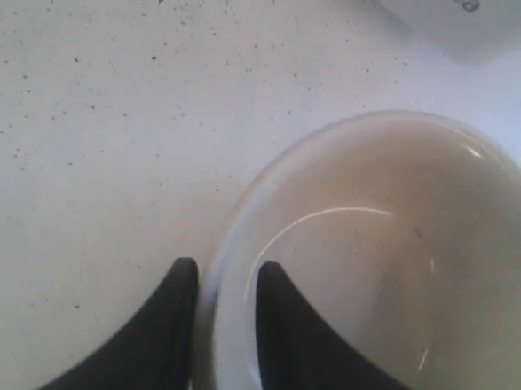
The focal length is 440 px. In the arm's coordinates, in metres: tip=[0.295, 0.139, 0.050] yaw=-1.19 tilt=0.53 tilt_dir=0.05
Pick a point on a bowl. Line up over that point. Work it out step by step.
Bowl: pixel (379, 266)
Where the gripper would land: (210, 296)
Offset right in the picture ≈ 0.062 m
Offset up in the picture ≈ 0.012 m
Picture right, in the arm's axes = (cos(yaw), sin(yaw)) = (cos(-1.19), sin(-1.19)) = (0.372, -0.928)
Picture up, in the arm's axes = (-sin(yaw), cos(yaw)) = (0.928, 0.372)
Move = offset right × picture right + offset up × picture up = 0.062 × (0.372, -0.928) + 0.012 × (0.928, 0.372) = (0.034, -0.053) m
Goal = tip + move = (0.295, 0.139) + (0.034, -0.053) = (0.329, 0.086) m
Distance to move = √(0.034² + (-0.053)²) = 0.063 m
Lined up to begin with (within 0.02 m)? 0.063 ≥ 0.02, so no
